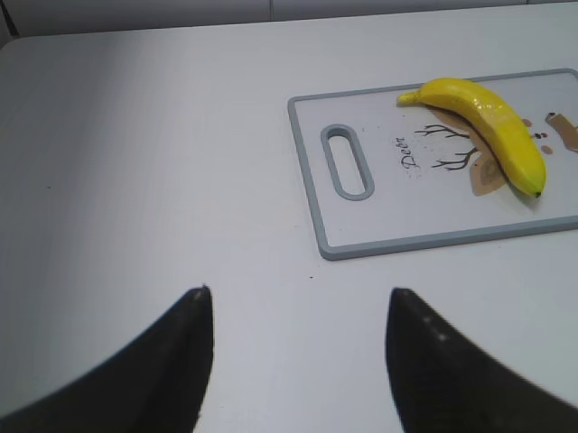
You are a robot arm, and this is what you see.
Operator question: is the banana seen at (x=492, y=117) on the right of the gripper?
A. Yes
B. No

A.

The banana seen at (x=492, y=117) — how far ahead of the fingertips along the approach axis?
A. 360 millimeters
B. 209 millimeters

A.

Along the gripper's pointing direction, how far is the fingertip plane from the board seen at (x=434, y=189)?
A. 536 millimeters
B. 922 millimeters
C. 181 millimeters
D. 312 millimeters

D.

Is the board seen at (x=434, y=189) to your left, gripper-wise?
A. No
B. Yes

A.

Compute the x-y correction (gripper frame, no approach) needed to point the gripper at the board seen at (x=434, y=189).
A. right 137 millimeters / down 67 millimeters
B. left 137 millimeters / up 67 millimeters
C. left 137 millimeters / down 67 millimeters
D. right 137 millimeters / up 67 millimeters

A.

